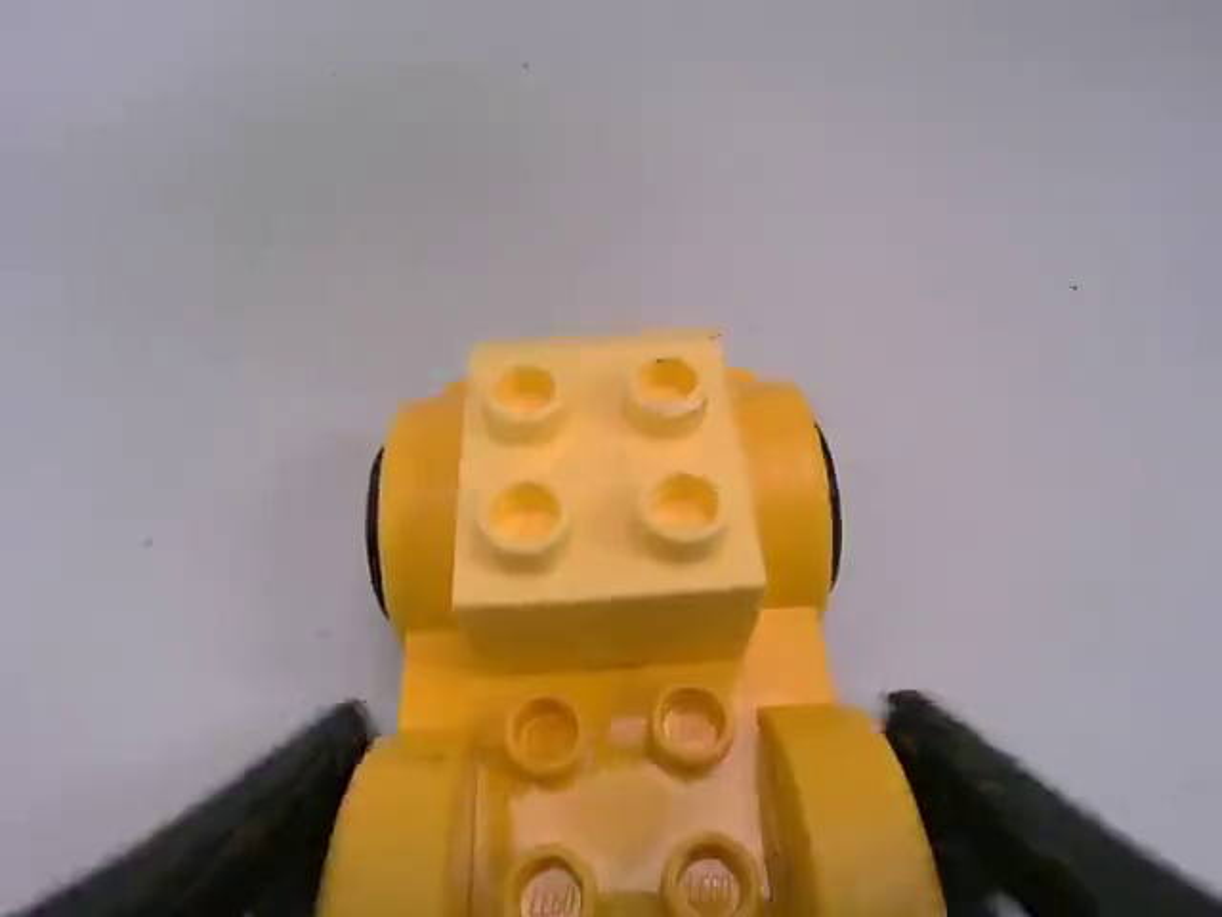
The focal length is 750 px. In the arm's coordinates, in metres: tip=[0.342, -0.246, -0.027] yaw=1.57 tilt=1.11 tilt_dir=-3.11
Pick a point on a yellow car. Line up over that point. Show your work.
Yellow car: pixel (623, 812)
Where the gripper would land: (631, 736)
Error right in the picture ~ 0.000 m
Error up in the picture ~ -0.012 m
Picture right, in the arm's axes = (cos(yaw), sin(yaw)) = (cos(1.57), sin(1.57)) = (0.001, 1.000)
Picture up, in the arm's axes = (-sin(yaw), cos(yaw)) = (-1.000, 0.001)
Move = error right * picture right + error up * picture up = 0.000 * (0.001, 1.000) + (-0.012) * (-1.000, 0.001) = (0.012, 0.000) m
New position = tip + move = (0.342, -0.246) + (0.012, 0.000) = (0.354, -0.246) m
Length of the move = sqrt(0.012**2 + 0.000**2) = 0.012 m
Lined up before moving (within 0.02 m)? 0.012 < 0.02, so yes
